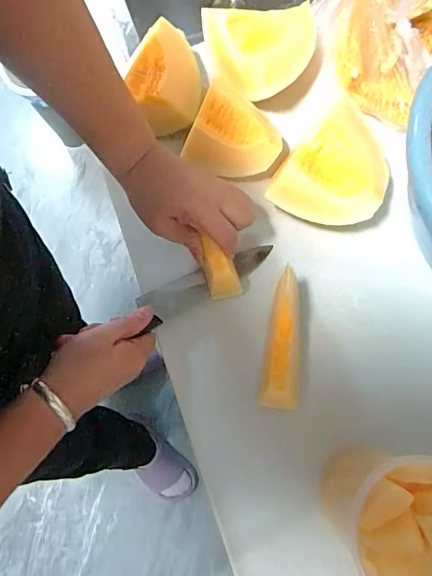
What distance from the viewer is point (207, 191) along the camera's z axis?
38.9 centimetres

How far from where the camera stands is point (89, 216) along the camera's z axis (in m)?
1.393

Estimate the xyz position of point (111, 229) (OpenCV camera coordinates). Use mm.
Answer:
(-349, -197, 1382)

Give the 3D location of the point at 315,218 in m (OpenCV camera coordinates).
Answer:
(0.106, -0.074, 0.440)

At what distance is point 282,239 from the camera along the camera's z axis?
18.42 inches

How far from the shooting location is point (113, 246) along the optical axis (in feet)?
4.481

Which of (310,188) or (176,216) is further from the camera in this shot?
(310,188)

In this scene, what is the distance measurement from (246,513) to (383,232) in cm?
32.8

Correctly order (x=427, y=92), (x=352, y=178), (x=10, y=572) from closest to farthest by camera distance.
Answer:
1. (x=427, y=92)
2. (x=352, y=178)
3. (x=10, y=572)

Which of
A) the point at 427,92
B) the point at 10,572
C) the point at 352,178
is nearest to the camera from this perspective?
the point at 427,92

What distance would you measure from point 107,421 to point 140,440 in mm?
102

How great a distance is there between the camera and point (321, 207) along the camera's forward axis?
436 mm

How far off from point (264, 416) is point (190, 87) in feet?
1.214

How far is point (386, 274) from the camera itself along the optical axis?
44.6 centimetres

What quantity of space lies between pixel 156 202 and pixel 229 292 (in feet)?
0.390

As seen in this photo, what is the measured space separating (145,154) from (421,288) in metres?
0.313

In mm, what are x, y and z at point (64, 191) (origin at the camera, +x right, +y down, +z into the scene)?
(-527, -336, 1439)

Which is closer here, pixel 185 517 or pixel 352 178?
pixel 352 178

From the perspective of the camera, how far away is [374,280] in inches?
17.52

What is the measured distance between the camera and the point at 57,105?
35.2 centimetres

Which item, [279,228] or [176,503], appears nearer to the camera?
[279,228]

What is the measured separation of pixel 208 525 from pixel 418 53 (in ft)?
3.815

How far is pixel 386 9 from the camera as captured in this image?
47.4 cm
